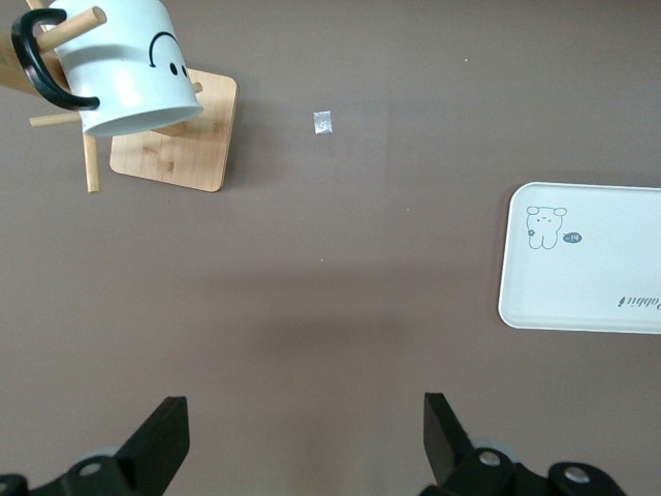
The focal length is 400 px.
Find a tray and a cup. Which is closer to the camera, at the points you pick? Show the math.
Tray: at (581, 266), depth ≈ 59.8 cm
Cup: at (125, 67), depth ≈ 28.6 cm
Compare the depths: 28.6 < 59.8
Answer: cup
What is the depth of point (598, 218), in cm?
58.6
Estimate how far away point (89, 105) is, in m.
0.283
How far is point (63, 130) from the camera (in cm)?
56.8
